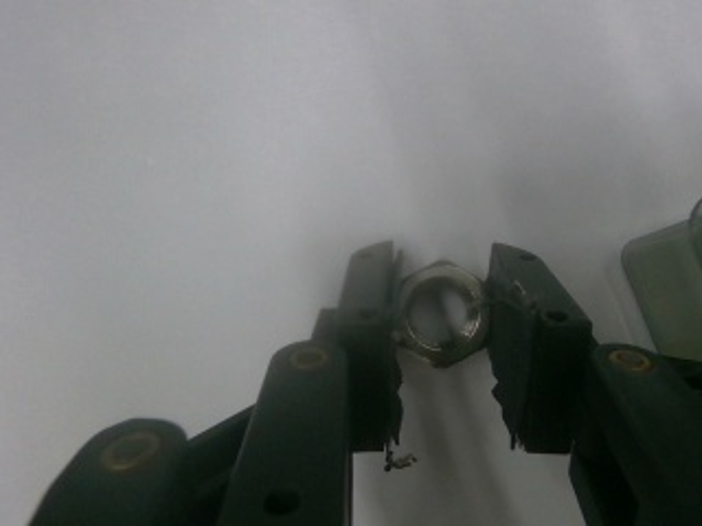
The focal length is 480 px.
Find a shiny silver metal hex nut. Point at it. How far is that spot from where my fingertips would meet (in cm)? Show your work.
Where the fingertips would meet: at (431, 290), depth ≈ 11.2 cm
Shiny silver metal hex nut: at (442, 323), depth ≈ 9.1 cm
Forward = object depth - fingertip depth = 9.1 - 11.2 = -2.1 cm
Right of the fingertips ≈ 0.0 cm
Down from the fingertips ≈ 0.5 cm
Straight-line distance = √(forward² + right² + down²) = √((-2.1)² + 0.0² + 0.5²) = 2.2 cm
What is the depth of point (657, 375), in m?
0.069
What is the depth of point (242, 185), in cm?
11.6
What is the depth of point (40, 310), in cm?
11.4
